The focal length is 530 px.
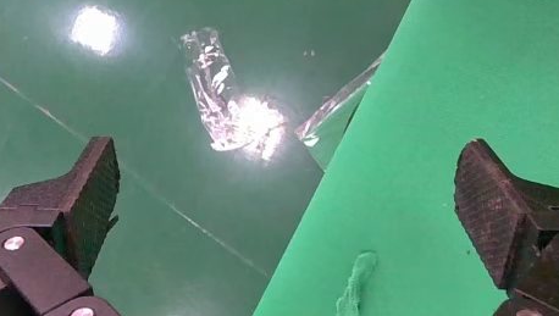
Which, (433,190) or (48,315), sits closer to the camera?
(48,315)

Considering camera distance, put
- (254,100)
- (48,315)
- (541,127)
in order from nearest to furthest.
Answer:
(48,315), (541,127), (254,100)

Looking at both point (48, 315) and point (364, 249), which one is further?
point (364, 249)

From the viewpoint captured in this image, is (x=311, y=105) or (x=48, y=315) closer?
(x=48, y=315)

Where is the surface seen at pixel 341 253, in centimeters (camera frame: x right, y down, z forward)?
(3.5, 5.5, 31.3)

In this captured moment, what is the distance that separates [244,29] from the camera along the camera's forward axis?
0.335 meters

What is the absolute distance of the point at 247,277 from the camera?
0.352m

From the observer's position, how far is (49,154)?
1.433ft

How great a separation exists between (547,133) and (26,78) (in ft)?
1.304

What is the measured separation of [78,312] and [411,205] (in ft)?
0.749

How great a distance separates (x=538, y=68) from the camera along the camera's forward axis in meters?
0.252

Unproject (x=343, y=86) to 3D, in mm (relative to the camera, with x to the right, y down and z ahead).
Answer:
(36, -41, 304)

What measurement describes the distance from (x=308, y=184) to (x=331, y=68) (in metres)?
0.071

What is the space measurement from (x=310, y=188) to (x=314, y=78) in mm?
66

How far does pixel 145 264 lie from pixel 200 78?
147mm

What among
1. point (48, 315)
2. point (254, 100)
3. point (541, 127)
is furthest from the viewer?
point (254, 100)

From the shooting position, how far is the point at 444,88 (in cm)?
27.4

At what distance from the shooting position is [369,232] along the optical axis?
11.93 inches

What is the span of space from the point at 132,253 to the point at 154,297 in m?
0.037

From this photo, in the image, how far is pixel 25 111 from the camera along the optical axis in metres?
0.447

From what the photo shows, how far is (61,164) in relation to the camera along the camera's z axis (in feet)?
1.409

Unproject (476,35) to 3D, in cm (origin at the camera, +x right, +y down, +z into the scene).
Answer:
(9.7, -6.1, 26.3)

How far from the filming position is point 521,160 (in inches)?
10.25
